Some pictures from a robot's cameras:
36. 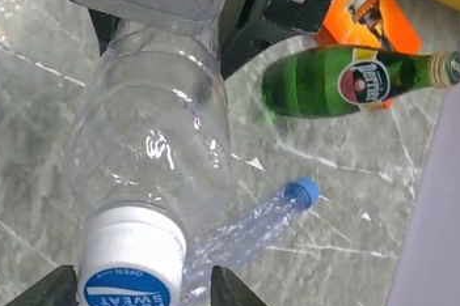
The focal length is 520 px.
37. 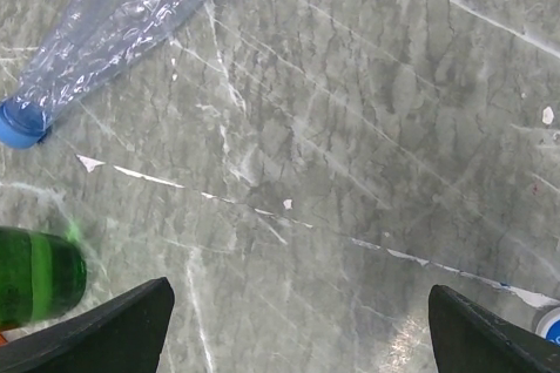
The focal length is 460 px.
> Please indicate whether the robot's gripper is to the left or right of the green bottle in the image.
Right.
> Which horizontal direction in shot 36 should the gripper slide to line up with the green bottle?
Right.
